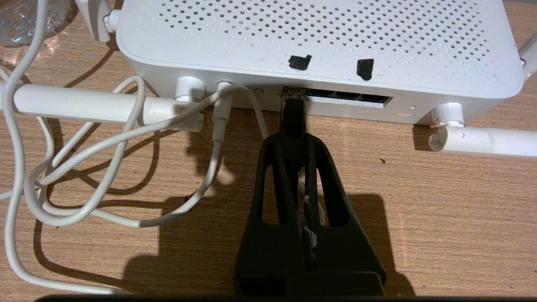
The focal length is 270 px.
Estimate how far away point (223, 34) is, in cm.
12.5
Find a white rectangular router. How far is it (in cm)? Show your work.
Position in the image: (439, 46)
Endpoints: (129, 62), (520, 62)
Apparent size = 520 - 129 = 391 px
Actual size ≈ 19.1 cm
Distance from the camera = focal length · actual size / apparent size = 270 · 19.1 / 391 = 13.2 cm
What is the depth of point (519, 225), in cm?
14.6
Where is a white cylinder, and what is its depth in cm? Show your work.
Position in the image: (508, 143)
Endpoints: (482, 154), (484, 128)
Apparent size = √((484 - 482)² + (154 - 128)²) = 26 px
Actual size ≈ 1.3 cm
Distance from the camera = focal length · actual size / apparent size = 270 · 1.3 / 26 = 13.5 cm
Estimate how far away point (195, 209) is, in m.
0.134
